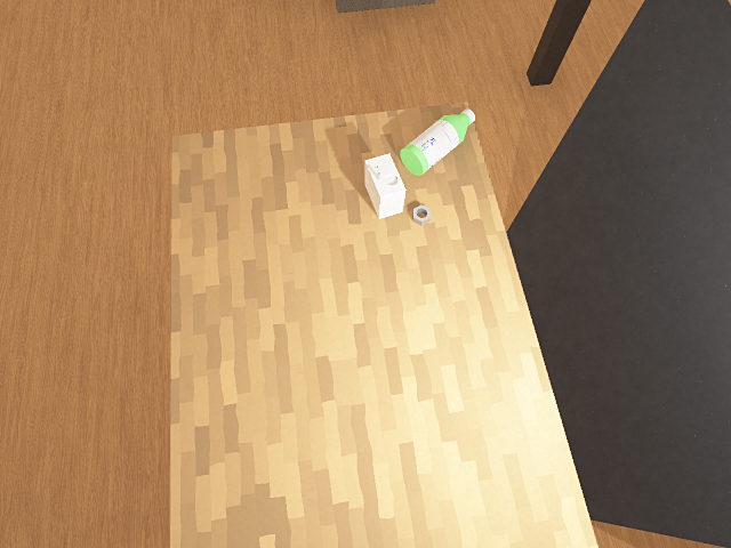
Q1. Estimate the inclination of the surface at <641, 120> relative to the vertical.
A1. around 0 deg

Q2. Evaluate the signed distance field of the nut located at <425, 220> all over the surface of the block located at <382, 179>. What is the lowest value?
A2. around 1.9 centimeters

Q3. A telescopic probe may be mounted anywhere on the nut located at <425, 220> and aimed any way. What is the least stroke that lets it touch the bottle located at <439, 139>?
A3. around 6.5 centimeters

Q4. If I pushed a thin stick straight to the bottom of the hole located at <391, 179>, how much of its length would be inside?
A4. around 0.6 centimeters

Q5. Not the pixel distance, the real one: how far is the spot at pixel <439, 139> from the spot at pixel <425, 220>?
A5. around 16.1 centimeters

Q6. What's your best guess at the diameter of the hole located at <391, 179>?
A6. around 2.4 centimeters

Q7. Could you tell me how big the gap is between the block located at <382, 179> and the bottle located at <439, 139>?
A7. around 4.3 centimeters

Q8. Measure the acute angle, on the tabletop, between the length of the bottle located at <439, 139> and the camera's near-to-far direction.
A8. around 46 deg

